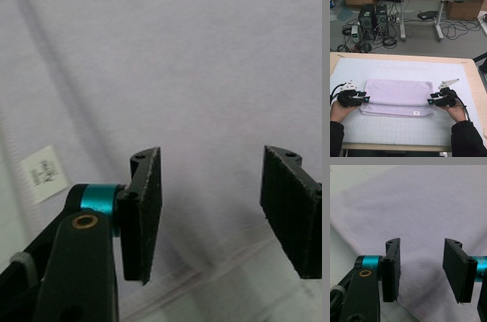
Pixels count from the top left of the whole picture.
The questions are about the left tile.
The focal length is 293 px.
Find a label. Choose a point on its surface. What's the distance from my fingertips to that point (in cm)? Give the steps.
Where the fingertips would meet: pixel (205, 177), depth ≈ 11.2 cm
Label: pixel (45, 173), depth ≈ 15.7 cm
Ahead = object depth − fingertip depth = 15.7 − 11.2 = 4.5 cm
Right of the fingertips ≈ -8.3 cm
Down from the fingertips ≈ 0.1 cm
Straight-line distance = √(ahead² + right² + down²) = √(4.5² + (-8.3)² + 0.1²) = 9.4 cm
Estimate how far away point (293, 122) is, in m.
0.151
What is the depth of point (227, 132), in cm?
15.4
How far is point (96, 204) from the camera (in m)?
0.079
